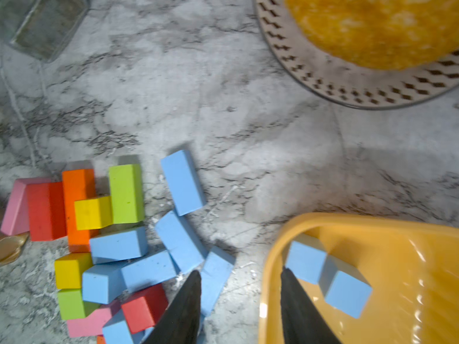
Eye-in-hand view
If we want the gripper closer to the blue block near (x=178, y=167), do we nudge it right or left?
Left
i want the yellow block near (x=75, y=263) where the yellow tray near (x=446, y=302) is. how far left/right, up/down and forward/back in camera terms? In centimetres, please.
Right by 35 cm, down by 1 cm, back by 5 cm
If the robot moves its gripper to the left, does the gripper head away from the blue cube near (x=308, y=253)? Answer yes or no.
Yes
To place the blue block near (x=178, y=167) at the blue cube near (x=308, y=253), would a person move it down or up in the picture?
Down
